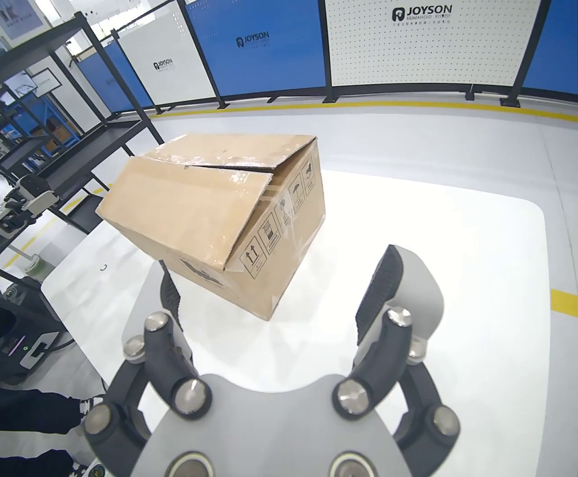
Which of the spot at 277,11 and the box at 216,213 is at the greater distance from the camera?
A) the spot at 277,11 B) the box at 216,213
A
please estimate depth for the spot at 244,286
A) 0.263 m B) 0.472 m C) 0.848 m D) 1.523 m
A
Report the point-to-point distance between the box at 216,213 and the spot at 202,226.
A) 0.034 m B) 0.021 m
B
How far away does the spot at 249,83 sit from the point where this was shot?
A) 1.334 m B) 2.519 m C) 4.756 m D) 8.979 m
B
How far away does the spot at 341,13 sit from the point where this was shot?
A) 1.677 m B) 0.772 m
A
